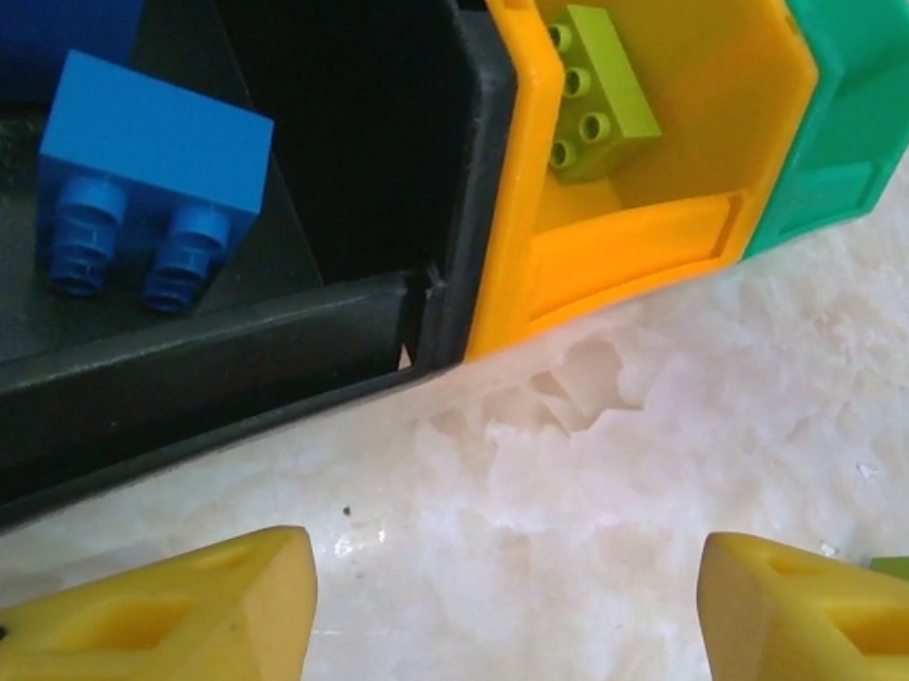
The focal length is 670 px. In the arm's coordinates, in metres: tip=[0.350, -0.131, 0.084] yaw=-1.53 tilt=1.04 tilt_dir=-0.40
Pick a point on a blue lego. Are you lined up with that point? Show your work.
Blue lego: at (152, 168)
Going straight down, the gripper lands at: (318, 586)
Offset right in the image ≈ -0.055 m
Offset up in the image ≈ 0.056 m
Image right, in the arm's axes = (cos(yaw), sin(yaw)) = (cos(-1.53), sin(-1.53)) = (0.041, -0.999)
Image up, in the arm's axes = (-sin(yaw), cos(yaw)) = (0.999, 0.041)
Move = offset right · image right + offset up · image up = -0.055 · (0.041, -0.999) + 0.056 · (0.999, 0.041) = (0.054, 0.057) m
Goal = tip + move = (0.350, -0.131) + (0.054, 0.057) = (0.404, -0.074) m
Distance to move = √(0.054² + 0.057²) = 0.079 m
Lined up (within 0.02 m)? 0.079 ≥ 0.02, so no
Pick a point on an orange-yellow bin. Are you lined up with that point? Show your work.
Orange-yellow bin: at (722, 63)
Going straight down, the gripper lands at: (318, 586)
Offset right in the image ≈ 0.083 m
Offset up in the image ≈ 0.150 m
Image right, in the arm's axes = (cos(yaw), sin(yaw)) = (cos(-1.53), sin(-1.53)) = (0.041, -0.999)
Image up, in the arm's axes = (-sin(yaw), cos(yaw)) = (0.999, 0.041)
Move = offset right · image right + offset up · image up = 0.083 · (0.041, -0.999) + 0.150 · (0.999, 0.041) = (0.153, -0.077) m
Goal = tip + move = (0.350, -0.131) + (0.153, -0.077) = (0.503, -0.208) m
Distance to move = √(0.153² + (-0.077)²) = 0.171 m
Lined up (within 0.02 m)? 0.171 ≥ 0.02, so no
